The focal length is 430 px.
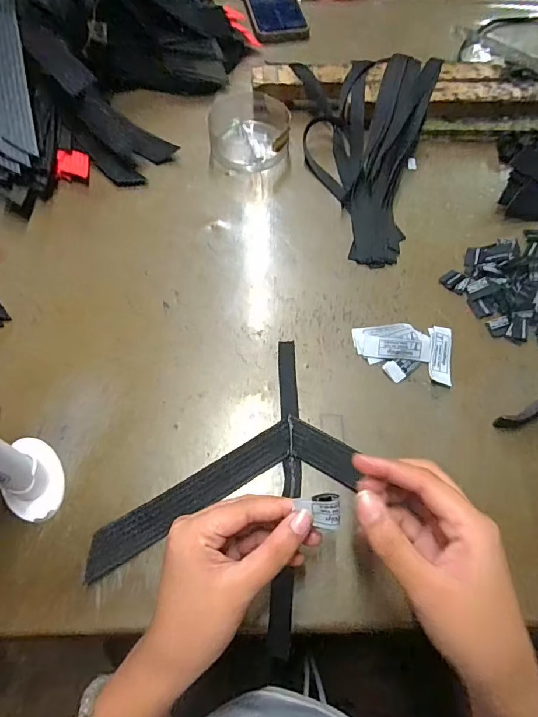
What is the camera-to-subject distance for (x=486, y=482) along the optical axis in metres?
0.37

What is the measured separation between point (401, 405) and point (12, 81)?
0.52 m

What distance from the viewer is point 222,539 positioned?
0.833 feet

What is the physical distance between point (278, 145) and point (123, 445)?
1.261 ft

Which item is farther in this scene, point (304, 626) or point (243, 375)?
point (243, 375)

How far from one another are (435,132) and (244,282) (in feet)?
1.06

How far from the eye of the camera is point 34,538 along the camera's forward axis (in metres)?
0.35

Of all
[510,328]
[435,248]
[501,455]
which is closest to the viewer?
[501,455]

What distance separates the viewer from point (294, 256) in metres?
0.47

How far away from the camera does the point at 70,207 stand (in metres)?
0.50

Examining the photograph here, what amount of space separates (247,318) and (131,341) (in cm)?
11.7

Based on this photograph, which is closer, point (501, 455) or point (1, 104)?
point (501, 455)

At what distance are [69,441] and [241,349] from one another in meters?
0.18

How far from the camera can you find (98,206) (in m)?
0.50

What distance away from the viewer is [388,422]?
39.1 cm

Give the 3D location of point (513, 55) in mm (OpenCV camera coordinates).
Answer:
(320, -397, 555)

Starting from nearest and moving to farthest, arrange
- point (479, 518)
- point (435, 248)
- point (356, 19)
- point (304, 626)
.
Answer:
point (479, 518)
point (304, 626)
point (435, 248)
point (356, 19)

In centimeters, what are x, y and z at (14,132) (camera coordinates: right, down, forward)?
(-27.1, -24.1, 46.2)

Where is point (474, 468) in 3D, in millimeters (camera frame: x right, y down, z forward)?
(183, 97, 377)

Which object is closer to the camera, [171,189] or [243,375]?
[243,375]

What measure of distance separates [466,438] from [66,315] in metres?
0.41

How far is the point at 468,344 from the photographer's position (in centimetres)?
42.7

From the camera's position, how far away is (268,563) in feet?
0.82
